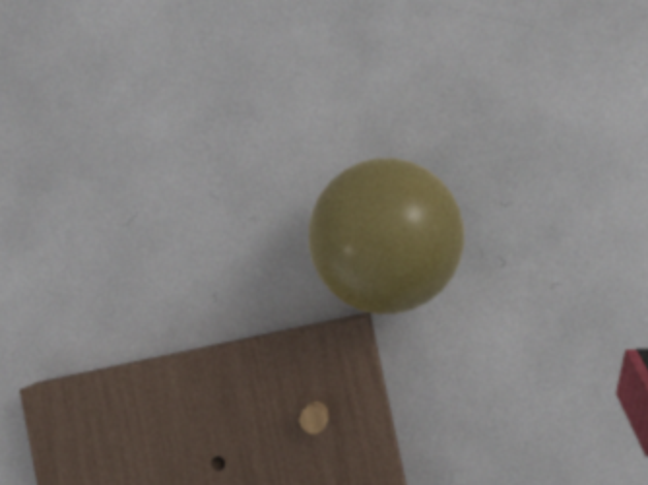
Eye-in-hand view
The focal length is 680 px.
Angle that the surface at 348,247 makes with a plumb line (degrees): 65 deg
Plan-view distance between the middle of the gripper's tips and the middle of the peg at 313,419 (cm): 5.4 cm
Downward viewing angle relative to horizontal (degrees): 82 deg
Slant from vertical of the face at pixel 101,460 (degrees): 90 deg
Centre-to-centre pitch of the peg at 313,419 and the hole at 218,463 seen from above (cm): 4.2 cm
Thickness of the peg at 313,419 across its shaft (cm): 1.0 cm
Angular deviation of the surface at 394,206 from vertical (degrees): 67 deg
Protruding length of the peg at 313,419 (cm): 0.6 cm
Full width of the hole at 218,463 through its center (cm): 0.6 cm
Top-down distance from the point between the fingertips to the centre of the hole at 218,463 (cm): 9.0 cm
